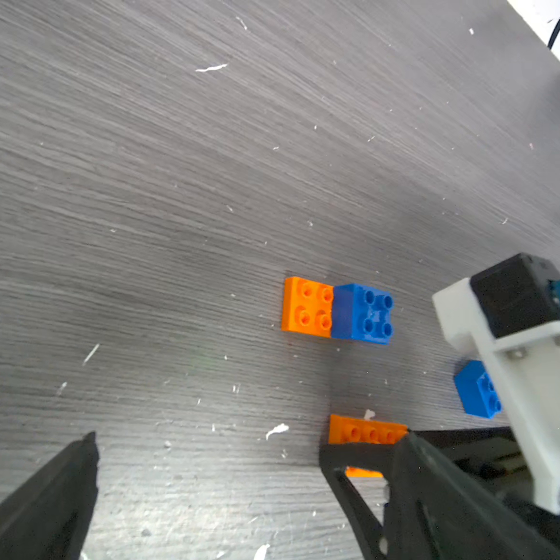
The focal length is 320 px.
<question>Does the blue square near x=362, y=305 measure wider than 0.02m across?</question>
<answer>Yes.</answer>
